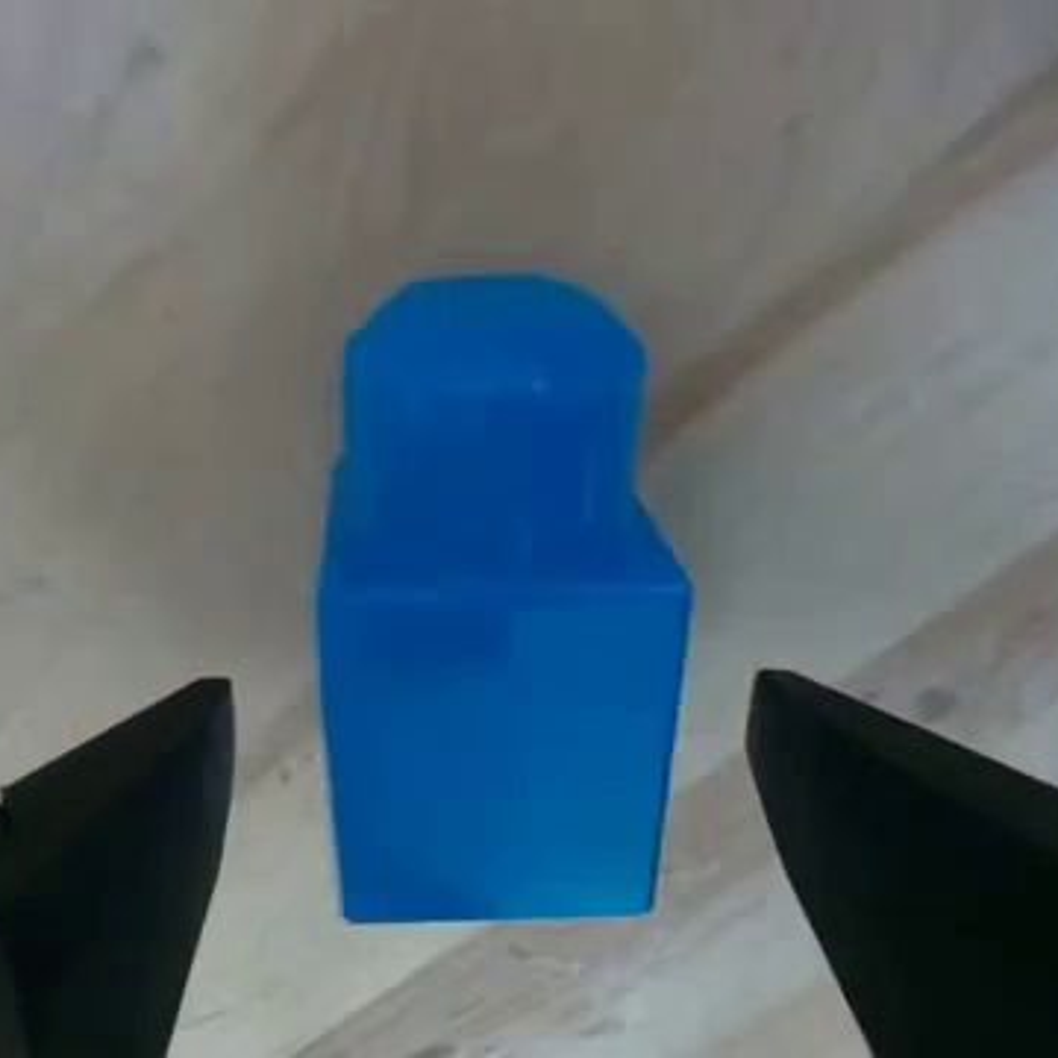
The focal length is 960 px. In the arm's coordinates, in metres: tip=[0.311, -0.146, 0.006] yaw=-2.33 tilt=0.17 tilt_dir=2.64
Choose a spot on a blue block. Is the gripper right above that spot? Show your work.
Blue block: at (498, 615)
Where the gripper would land: (486, 704)
Gap right in the picture ≈ -0.003 m
Gap up in the picture ≈ 0.028 m
Picture right, in the arm's axes = (cos(yaw), sin(yaw)) = (cos(-2.33), sin(-2.33)) = (-0.688, -0.725)
Picture up, in the arm's axes = (-sin(yaw), cos(yaw)) = (0.725, -0.688)
Move = gap right · picture right + gap up · picture up = -0.003 · (-0.688, -0.725) + 0.028 · (0.725, -0.688) = (0.022, -0.017) m
Target = tip + move = (0.311, -0.146) + (0.022, -0.017) = (0.333, -0.163) m
Distance to move = √(0.022² + (-0.017)²) = 0.028 m
Lined up (within 0.02 m)? 0.028 ≥ 0.02, so no
